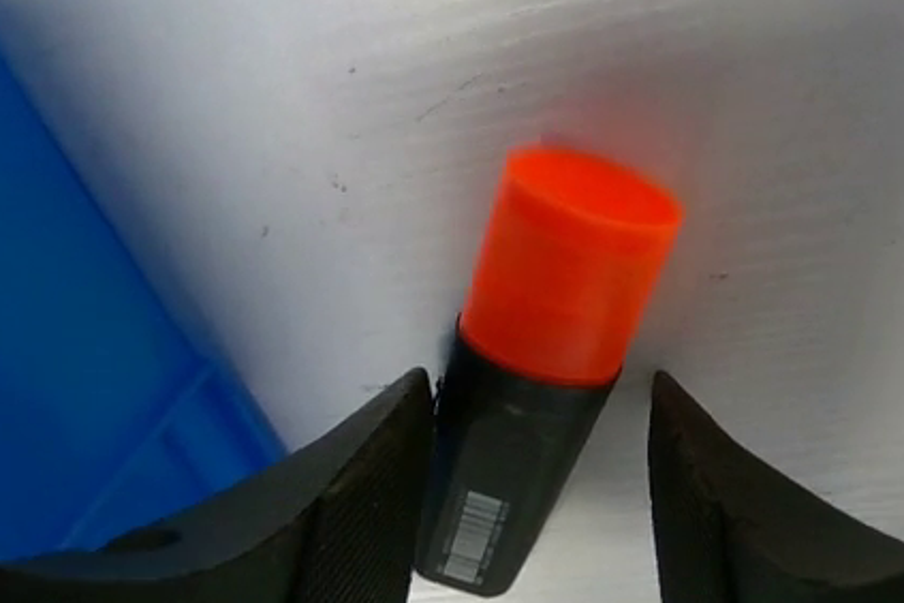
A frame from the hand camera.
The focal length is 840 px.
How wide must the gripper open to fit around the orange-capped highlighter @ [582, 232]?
26mm.
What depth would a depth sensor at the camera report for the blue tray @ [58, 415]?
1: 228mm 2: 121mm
2
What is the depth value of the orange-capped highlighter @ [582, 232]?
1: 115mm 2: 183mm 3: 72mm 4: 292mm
1
